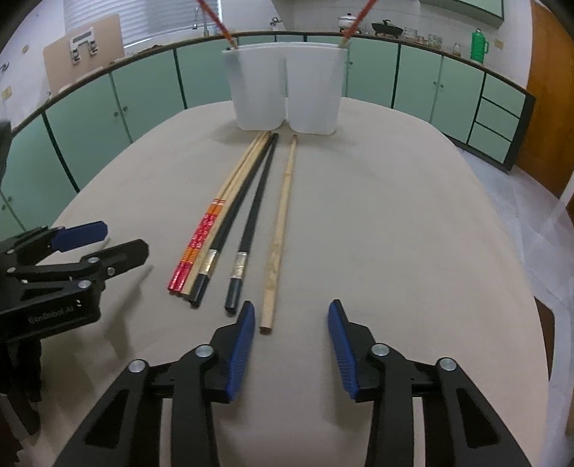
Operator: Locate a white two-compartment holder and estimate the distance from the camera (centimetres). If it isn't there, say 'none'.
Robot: (286,87), 25 centimetres
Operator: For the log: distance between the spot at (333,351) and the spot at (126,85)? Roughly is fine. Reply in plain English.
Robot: I'd say 153 centimetres.
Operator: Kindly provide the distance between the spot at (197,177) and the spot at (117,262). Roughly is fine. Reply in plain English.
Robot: Just about 14 centimetres.
